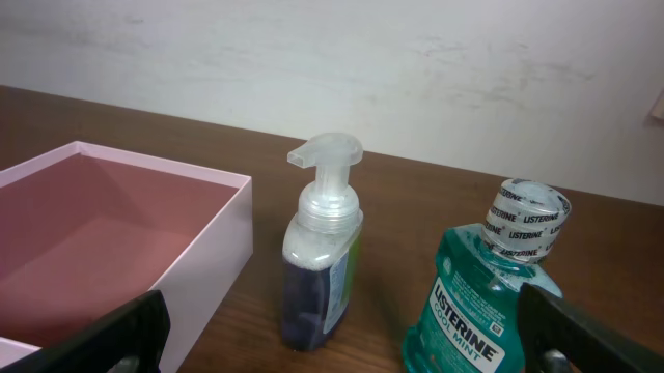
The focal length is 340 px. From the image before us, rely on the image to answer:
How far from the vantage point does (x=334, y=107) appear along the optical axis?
604mm

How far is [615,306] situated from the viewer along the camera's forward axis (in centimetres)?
34.3

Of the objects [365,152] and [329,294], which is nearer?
[329,294]

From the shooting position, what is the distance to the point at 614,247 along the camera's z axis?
1.440ft

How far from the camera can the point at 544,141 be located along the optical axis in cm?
55.2

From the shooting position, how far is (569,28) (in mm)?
471

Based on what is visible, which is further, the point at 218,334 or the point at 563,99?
the point at 563,99

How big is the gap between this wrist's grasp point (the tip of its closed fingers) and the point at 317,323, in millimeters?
165

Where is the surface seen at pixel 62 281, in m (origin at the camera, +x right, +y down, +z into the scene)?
(-0.238, 0.086, 0.298)

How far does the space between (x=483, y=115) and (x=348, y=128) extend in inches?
9.07

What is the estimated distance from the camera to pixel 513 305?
88 mm

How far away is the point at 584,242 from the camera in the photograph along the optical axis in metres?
0.439

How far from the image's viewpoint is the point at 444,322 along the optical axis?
201 millimetres

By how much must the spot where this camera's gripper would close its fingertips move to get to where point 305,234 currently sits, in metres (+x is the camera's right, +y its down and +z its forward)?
(-0.015, -0.002, 0.127)

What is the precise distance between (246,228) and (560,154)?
1.734 feet

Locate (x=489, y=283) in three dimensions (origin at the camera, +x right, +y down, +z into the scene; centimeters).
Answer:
(8.1, 5.0, 17.0)

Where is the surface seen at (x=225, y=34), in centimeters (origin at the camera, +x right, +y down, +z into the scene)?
(-18.0, -26.4, 58.6)

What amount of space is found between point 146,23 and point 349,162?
59.5 cm

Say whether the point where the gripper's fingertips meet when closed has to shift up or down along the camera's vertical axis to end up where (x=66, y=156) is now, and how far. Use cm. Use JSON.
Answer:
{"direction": "up", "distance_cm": 6.3}

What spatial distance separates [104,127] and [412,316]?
0.607 meters

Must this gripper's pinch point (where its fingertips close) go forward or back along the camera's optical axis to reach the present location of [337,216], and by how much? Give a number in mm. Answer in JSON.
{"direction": "forward", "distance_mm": 121}

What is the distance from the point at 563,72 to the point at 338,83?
0.344 m

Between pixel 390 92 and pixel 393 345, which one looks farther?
pixel 390 92

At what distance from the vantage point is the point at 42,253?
0.322 m

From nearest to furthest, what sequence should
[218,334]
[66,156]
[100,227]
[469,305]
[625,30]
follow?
[469,305] < [218,334] < [66,156] < [100,227] < [625,30]

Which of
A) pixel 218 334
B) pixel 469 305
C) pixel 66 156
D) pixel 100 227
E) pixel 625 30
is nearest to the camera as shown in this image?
pixel 469 305

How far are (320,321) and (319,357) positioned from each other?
0.038 meters
